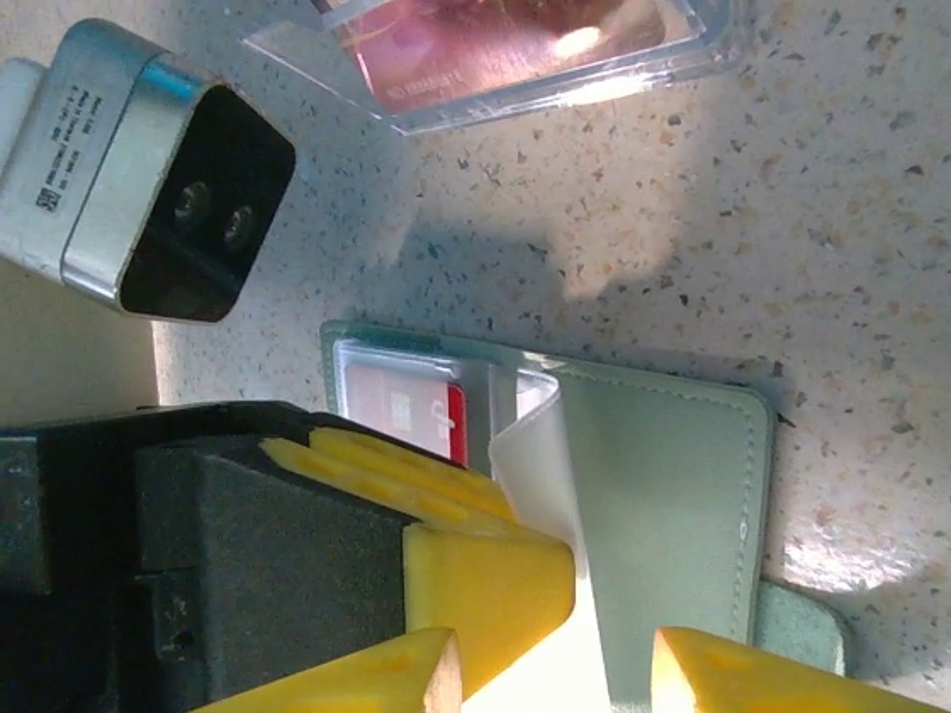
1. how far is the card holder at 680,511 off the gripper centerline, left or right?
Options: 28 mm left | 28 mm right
28 mm right
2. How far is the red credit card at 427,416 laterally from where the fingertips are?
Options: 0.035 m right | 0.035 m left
0.035 m left
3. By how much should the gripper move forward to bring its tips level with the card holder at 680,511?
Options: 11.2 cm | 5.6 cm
5.6 cm
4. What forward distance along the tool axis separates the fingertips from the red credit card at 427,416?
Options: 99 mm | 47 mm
99 mm
